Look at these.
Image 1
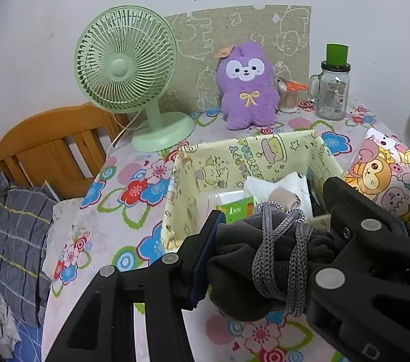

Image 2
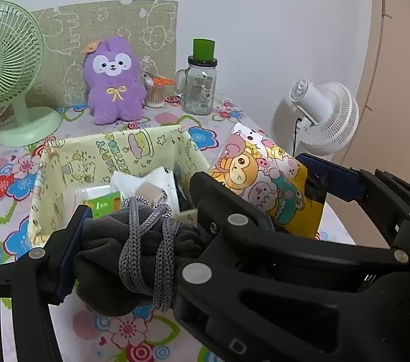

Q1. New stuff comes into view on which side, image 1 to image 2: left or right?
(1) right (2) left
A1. (1) right

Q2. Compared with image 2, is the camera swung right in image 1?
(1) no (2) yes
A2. (1) no

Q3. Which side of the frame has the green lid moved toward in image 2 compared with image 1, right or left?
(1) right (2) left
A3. (2) left

